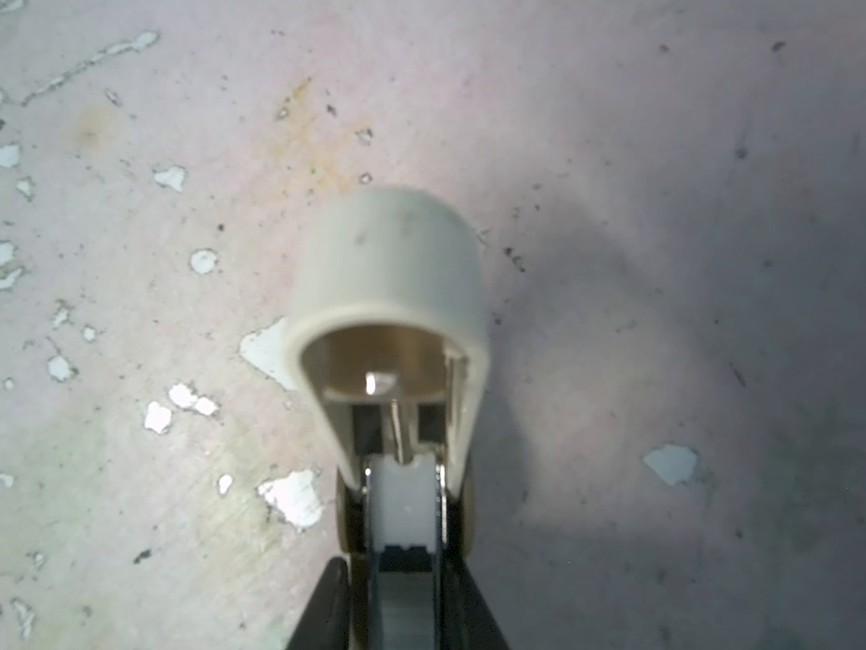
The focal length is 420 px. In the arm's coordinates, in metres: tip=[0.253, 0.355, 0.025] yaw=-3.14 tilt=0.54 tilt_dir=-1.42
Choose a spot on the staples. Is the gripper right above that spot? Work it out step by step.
Staples: at (405, 626)
Spot straight below the gripper: (382, 579)
Gap right in the image ≈ 0.006 m
Gap up in the image ≈ -0.005 m
Image right, in the arm's axes = (cos(yaw), sin(yaw)) = (cos(-3.14), sin(-3.14)) = (-1.000, -0.002)
Image up, in the arm's axes = (-sin(yaw), cos(yaw)) = (0.002, -1.000)
Move = gap right × image right + gap up × image up = 0.006 × (-1.000, -0.002) + (-0.005) × (0.002, -1.000) = (-0.006, 0.005) m
Goal = tip + move = (0.253, 0.355) + (-0.006, 0.005) = (0.247, 0.360) m
Length of the move = √((-0.006)² + 0.005²) = 0.008 m
Lined up (within 0.02 m)? 0.008 < 0.02, so yes
